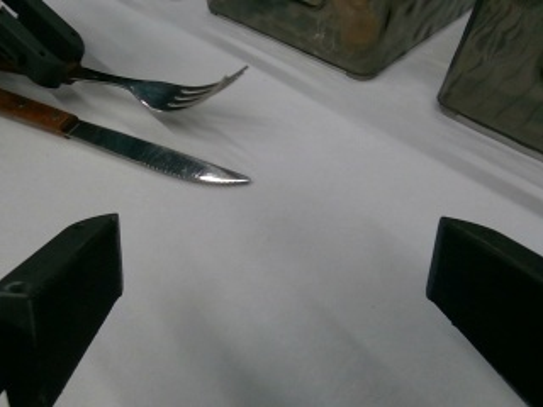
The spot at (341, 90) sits 21.4 cm from the camera.
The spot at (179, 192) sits 17.1 cm from the camera.
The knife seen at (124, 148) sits 18.7 cm from the camera.
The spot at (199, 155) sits 18.6 cm from the camera.
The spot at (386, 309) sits 13.5 cm from the camera.
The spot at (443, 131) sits 19.1 cm from the camera.
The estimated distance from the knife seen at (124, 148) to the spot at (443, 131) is 16.2 cm.
